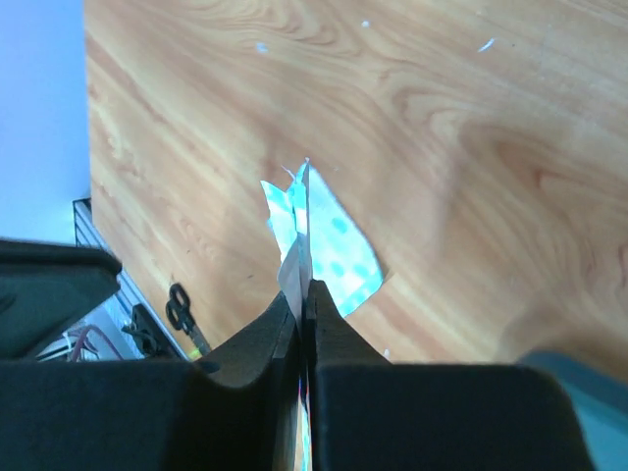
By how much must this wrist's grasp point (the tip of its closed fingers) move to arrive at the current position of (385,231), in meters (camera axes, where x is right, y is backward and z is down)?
(0.042, -0.083, -0.021)

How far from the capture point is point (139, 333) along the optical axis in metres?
0.529

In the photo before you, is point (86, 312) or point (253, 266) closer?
point (86, 312)

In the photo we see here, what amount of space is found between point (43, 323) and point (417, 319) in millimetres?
177

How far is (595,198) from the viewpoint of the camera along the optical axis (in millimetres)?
156

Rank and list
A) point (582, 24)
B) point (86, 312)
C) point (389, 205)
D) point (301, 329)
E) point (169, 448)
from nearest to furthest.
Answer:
point (169, 448), point (301, 329), point (582, 24), point (86, 312), point (389, 205)

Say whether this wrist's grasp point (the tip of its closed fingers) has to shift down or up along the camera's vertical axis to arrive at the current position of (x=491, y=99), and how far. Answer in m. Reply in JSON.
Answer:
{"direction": "up", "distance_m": 0.076}

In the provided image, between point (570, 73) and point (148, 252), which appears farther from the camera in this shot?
point (148, 252)

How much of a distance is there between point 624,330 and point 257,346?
153mm

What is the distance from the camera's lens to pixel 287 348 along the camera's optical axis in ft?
0.287

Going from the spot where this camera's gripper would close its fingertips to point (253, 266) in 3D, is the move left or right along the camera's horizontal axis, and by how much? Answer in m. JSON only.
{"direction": "left", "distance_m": 0.045}

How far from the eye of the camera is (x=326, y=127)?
0.243 metres

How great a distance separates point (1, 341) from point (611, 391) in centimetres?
24.3

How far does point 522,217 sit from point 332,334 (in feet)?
0.405

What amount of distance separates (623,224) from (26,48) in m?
0.577

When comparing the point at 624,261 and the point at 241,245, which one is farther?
the point at 241,245

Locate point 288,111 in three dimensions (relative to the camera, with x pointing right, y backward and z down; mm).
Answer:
(-15, -262, -77)

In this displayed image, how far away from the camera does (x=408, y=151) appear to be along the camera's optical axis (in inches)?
8.21

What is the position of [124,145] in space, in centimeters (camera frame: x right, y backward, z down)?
(-20.2, -45.3, -9.6)

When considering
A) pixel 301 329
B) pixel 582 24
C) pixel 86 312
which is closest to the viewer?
pixel 301 329

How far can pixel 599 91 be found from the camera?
14.7 centimetres

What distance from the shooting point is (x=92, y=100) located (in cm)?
48.5

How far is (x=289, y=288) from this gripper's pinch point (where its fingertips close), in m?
0.020

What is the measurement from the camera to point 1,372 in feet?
0.111

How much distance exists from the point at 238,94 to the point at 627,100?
0.226 meters

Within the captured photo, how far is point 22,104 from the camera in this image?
50.6 cm

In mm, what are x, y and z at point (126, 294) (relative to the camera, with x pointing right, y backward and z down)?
(-251, -570, 80)
